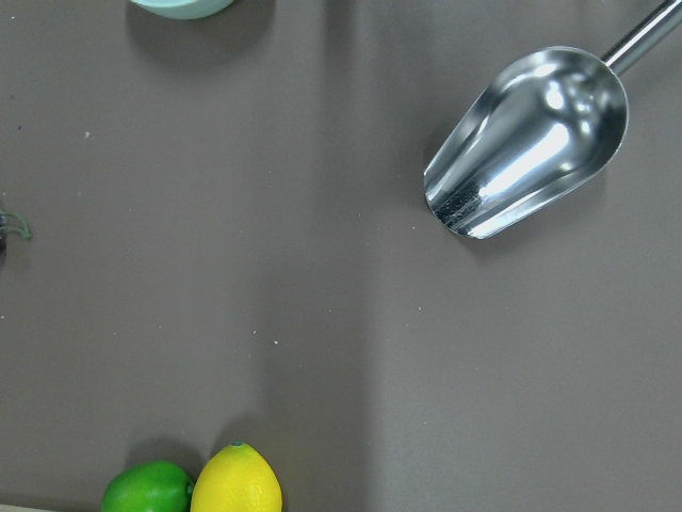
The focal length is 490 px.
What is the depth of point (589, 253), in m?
0.366
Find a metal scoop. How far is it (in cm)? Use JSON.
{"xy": [548, 123], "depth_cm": 35.2}
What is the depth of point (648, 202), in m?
0.362
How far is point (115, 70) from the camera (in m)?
0.430
